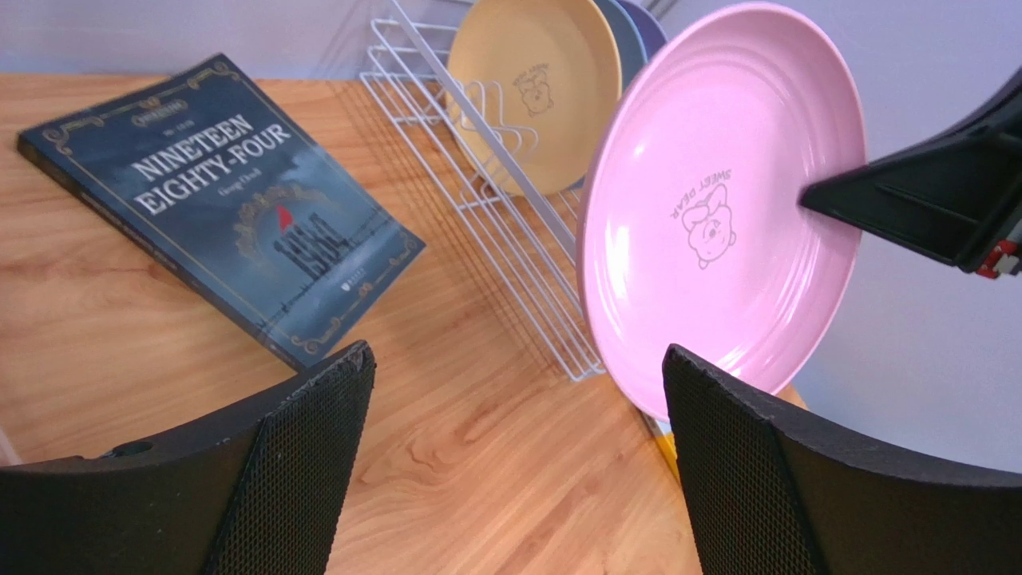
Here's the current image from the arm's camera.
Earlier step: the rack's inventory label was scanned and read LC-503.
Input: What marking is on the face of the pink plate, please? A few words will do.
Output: A bear drawing with small lettering
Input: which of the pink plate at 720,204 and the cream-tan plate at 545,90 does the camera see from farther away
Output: The cream-tan plate
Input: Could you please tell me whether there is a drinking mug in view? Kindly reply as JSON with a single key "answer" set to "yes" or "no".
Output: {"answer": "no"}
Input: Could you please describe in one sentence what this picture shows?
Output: A robot or hand-held gripper's camera looks over a wooden surface with a dark book lying on it and a white wire rack holding plates, while a pink plate is held up by a black gripper at the right.
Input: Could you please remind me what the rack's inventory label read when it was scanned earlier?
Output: The rack's inventory label read LC-503.
